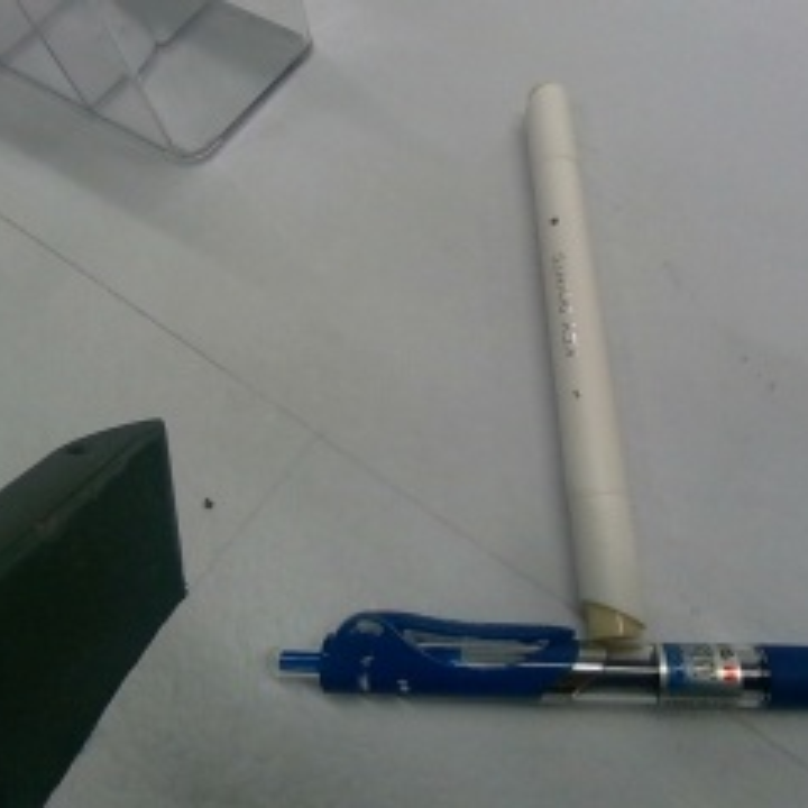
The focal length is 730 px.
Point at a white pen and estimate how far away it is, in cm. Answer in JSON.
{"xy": [577, 355], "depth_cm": 16.5}
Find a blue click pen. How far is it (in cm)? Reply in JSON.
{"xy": [621, 664], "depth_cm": 14.1}
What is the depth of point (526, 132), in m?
0.207
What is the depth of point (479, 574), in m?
0.157
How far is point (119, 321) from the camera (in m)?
0.189
